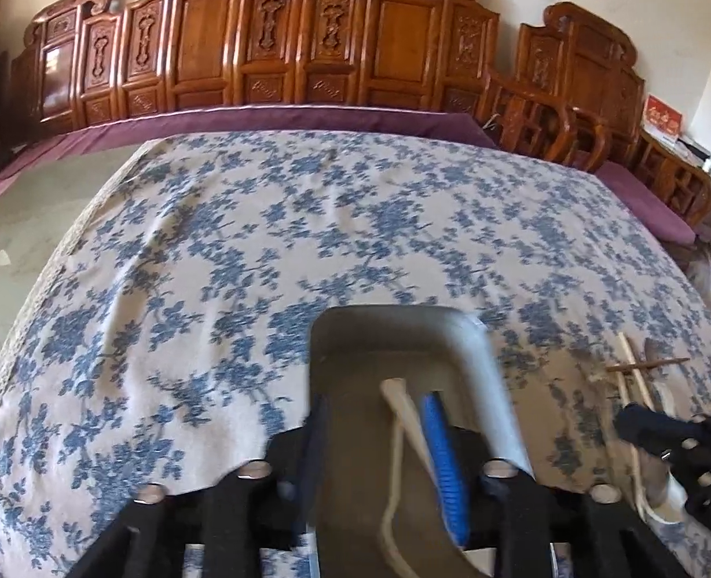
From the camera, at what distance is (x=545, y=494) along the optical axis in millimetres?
63

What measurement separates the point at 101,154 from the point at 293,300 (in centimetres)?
58.2

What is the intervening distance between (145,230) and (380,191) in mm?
308

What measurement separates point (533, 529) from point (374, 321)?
202 millimetres

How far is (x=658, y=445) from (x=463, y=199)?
0.42m

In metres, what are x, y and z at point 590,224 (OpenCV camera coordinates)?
(0.395, -0.117, 0.503)

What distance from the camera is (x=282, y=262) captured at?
0.35 m

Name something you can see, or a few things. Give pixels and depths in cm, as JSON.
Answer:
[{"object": "brown chopstick", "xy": [651, 365], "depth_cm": 29.3}, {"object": "tablecloth", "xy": [262, 243], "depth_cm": 36.6}, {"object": "grey rectangular tray", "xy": [468, 339], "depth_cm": 25.4}, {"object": "white spoon", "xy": [395, 464], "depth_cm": 21.6}]

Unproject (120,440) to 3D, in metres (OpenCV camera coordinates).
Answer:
(-0.174, 0.106, 0.202)

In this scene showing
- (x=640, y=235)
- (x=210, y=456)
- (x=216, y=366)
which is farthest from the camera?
(x=640, y=235)

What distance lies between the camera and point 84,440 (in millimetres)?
195

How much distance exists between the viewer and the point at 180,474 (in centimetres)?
19.6

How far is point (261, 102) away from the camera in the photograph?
1.13 meters

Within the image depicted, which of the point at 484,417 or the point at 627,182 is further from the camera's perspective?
the point at 627,182

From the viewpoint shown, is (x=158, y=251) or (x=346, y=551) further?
(x=158, y=251)

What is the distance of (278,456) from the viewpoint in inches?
3.40

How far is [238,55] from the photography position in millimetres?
1020

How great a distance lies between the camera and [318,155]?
539 mm
